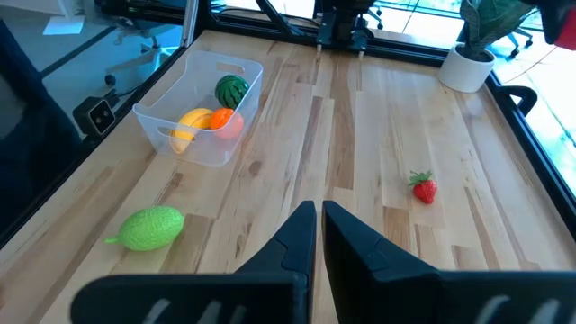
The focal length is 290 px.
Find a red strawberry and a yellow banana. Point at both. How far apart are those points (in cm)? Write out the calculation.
Red strawberry: at (425, 188), depth ≈ 42.9 cm
Yellow banana: at (196, 117), depth ≈ 43.8 cm
Offset in the image plane ≈ 35.5 cm
Depth offset = 43.8 - 42.9 = 0.9 cm
Distance = sqrt(offset in the image plane^2 + depth offset^2) = sqrt(35.5^2 + 0.9^2) = 35.5 cm
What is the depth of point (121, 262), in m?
0.335
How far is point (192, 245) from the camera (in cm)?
35.7
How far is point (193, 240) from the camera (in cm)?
36.2
